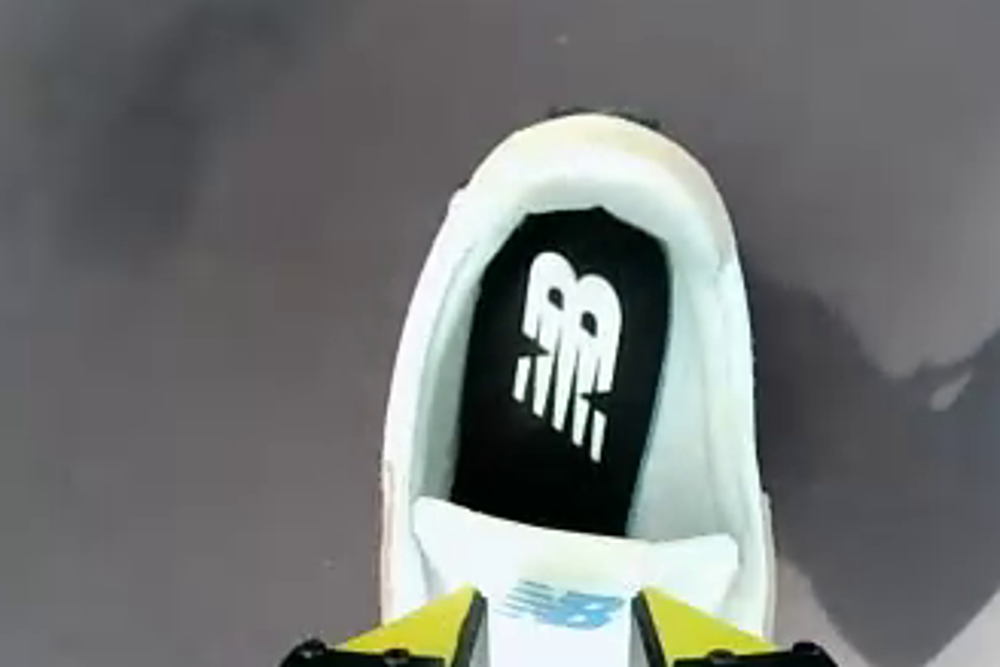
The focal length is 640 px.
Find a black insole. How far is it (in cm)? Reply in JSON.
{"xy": [568, 324], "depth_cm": 18.8}
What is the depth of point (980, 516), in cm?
24.0
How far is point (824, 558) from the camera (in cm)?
23.9
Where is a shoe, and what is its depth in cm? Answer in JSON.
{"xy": [568, 427], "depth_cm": 19.0}
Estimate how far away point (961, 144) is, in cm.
23.0
